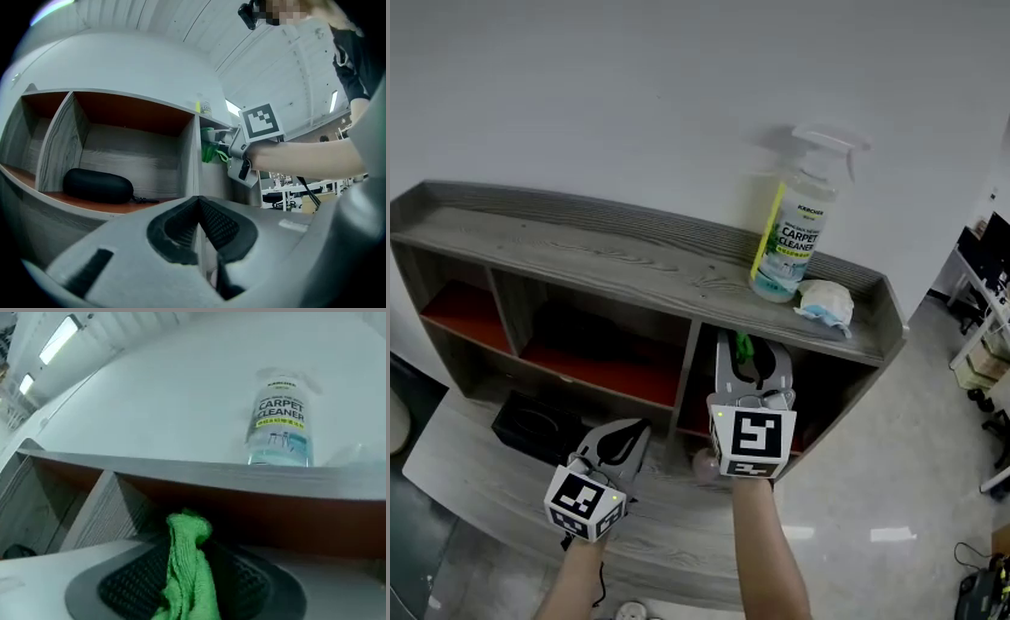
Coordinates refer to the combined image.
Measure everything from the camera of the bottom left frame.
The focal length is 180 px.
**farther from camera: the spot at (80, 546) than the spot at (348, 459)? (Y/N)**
N

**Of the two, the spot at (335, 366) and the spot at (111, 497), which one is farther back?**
the spot at (335, 366)

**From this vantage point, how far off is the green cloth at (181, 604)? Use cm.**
8.4 centimetres

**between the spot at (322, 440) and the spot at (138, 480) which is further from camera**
the spot at (322, 440)

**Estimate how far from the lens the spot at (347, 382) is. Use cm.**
21.0 centimetres

